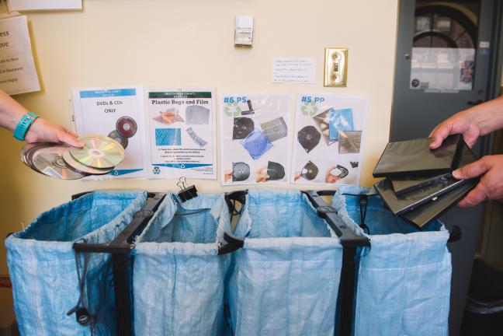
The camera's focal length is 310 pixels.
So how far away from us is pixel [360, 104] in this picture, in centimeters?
Approx. 82.3 centimeters
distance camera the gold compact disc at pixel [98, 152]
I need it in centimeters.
Approx. 66.6 centimeters
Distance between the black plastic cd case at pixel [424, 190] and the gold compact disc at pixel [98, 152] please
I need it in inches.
Approx. 27.2 inches
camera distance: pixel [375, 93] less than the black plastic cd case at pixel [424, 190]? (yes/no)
No
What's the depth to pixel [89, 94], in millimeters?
Approx. 813 millimeters
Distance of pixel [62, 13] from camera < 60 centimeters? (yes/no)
No
